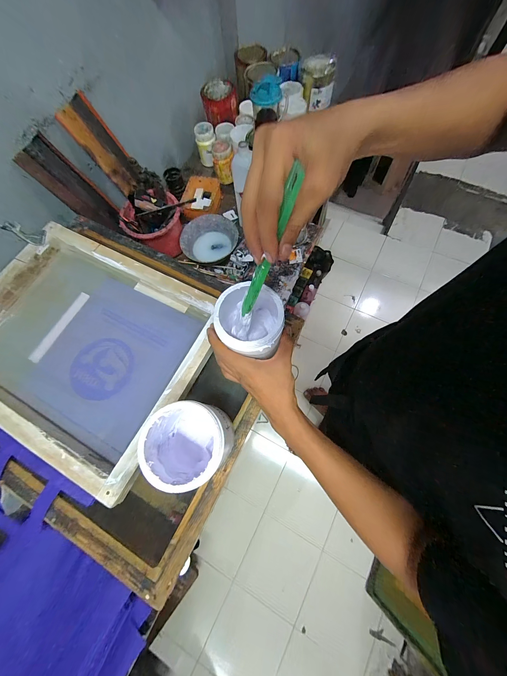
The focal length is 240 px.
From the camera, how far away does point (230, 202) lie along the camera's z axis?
77.1 centimetres

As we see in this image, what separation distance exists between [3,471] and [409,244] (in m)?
2.095

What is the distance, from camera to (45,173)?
1.776 ft

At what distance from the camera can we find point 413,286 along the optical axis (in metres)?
1.546

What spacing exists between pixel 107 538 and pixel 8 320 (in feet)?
1.480

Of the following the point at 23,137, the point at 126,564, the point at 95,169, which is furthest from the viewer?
the point at 95,169

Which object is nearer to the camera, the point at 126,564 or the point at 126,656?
the point at 126,564

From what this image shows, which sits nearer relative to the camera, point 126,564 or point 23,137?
point 126,564

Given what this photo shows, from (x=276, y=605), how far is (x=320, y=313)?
4.755 ft

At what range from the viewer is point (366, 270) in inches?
61.77

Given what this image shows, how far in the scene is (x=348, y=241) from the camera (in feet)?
5.375

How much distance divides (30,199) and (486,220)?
237.2 cm

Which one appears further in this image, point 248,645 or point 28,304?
point 248,645

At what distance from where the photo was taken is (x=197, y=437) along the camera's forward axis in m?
0.410

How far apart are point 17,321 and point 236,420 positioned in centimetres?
48.5

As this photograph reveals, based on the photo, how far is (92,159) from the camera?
62.5 centimetres

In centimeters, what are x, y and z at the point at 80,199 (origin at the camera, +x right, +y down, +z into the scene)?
(-43.5, -34.9, 59.8)

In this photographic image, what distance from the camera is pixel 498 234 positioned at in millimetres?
1577

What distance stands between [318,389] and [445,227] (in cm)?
142.3

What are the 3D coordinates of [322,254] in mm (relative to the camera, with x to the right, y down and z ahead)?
(403, -491, 1400)

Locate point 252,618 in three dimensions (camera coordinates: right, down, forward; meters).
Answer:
(-0.006, 1.257, 1.066)

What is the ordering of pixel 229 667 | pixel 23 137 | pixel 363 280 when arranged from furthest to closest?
pixel 363 280
pixel 229 667
pixel 23 137

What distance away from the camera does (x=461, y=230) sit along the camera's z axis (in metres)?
1.590
